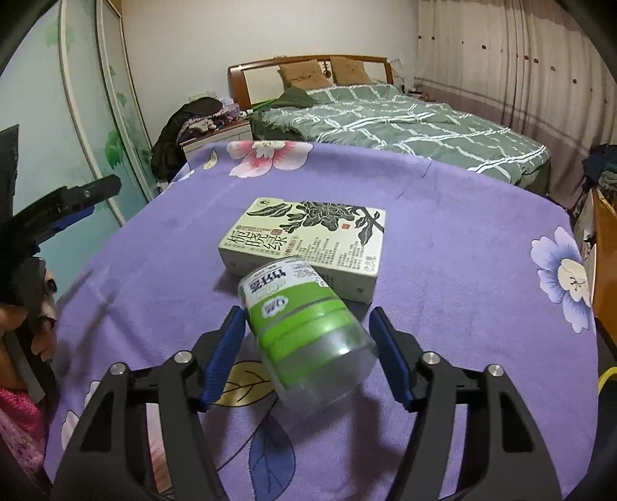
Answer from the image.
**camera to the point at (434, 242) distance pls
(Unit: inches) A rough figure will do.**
I'd say 8in.

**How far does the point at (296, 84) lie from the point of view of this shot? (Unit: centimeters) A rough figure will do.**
Maybe 174cm.

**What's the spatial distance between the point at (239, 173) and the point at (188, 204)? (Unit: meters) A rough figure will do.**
The distance is about 0.09m.

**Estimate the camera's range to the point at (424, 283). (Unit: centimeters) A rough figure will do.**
Somewhere near 17cm.

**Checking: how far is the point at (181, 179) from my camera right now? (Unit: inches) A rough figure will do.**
It's 14in away.

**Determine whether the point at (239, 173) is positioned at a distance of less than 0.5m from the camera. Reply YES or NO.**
YES

